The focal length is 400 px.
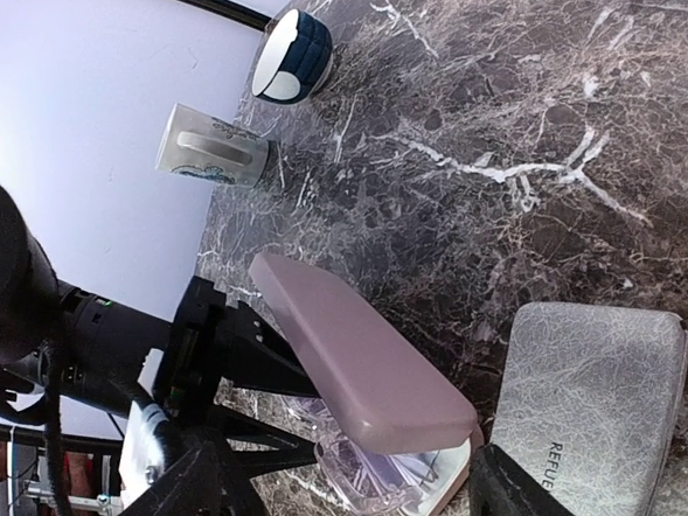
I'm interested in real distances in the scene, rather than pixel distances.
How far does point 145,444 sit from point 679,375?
0.179 meters

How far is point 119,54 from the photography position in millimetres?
658

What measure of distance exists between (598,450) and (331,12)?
0.540m

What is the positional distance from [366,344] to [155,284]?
70.0 centimetres

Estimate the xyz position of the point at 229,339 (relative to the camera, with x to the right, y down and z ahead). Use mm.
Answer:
(-49, 35, 165)

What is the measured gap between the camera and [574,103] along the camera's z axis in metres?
0.169

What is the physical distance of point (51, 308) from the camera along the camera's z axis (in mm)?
134

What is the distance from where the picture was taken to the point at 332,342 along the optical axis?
170mm

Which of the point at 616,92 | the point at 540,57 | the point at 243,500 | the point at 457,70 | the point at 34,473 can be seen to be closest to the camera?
the point at 243,500

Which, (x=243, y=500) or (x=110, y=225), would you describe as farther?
(x=110, y=225)

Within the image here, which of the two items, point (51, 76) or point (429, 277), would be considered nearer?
point (429, 277)

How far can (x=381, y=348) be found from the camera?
0.609 ft

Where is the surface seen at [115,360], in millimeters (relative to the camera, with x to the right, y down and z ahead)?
(-104, 46, 157)

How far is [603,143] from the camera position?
0.503 ft

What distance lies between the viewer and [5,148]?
0.564 meters

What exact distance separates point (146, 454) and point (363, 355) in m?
0.098

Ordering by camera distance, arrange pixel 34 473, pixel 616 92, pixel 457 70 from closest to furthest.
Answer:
pixel 616 92 < pixel 457 70 < pixel 34 473

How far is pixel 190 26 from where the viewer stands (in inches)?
28.58

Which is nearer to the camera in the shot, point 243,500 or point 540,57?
point 243,500

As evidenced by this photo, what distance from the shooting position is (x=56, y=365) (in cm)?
14.7

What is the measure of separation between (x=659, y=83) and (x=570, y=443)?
15.7cm

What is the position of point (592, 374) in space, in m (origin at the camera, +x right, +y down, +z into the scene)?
(0.083, 0.038, 0.111)

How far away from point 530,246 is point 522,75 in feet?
0.334
